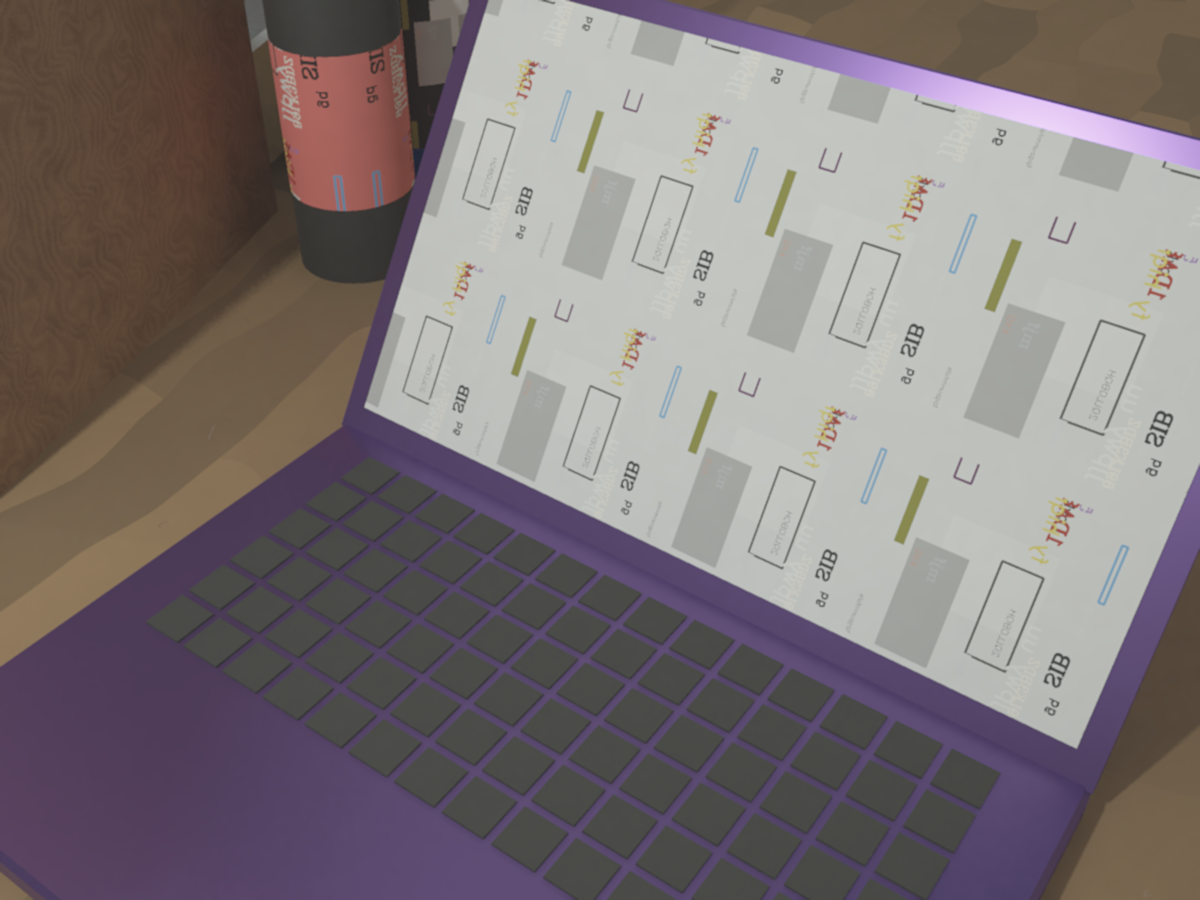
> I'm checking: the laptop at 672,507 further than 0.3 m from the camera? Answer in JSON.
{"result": true}
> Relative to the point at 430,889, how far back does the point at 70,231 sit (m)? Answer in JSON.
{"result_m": 0.164}
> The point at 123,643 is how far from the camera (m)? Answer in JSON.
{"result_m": 0.449}
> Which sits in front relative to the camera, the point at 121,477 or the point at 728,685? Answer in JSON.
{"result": "point at 728,685"}
